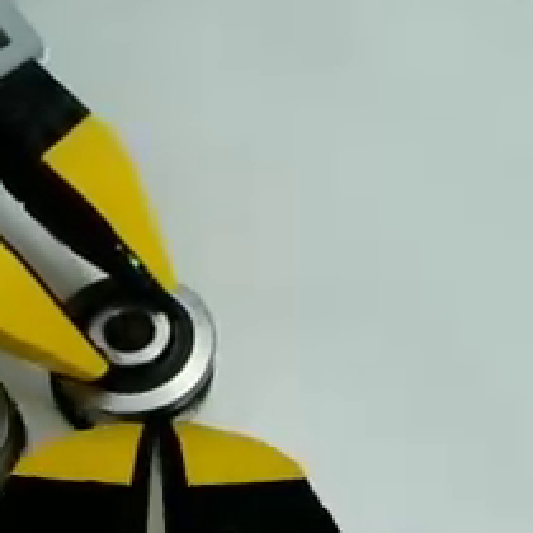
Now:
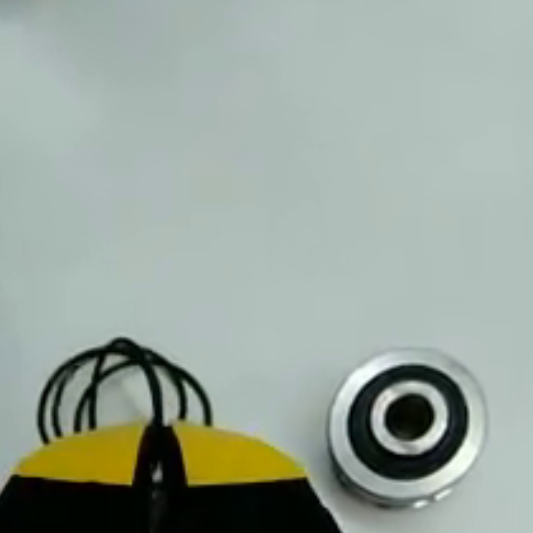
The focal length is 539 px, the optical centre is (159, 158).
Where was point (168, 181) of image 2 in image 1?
hidden
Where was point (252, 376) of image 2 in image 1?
hidden
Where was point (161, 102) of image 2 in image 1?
hidden
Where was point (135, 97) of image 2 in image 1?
hidden
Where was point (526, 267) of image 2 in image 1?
[316, 252]
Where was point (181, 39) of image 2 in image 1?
[61, 14]
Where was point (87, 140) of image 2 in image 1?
out of view
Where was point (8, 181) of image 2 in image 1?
out of view
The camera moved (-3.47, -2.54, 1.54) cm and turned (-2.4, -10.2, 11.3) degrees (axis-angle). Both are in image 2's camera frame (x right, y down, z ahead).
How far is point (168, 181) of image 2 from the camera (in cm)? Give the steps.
Match in image 1: hidden, so can't triangulate
Estimated depth ~ 22.7 cm
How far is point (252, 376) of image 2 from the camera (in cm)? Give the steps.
Match in image 1: hidden, so can't triangulate
Estimated depth ~ 15.3 cm
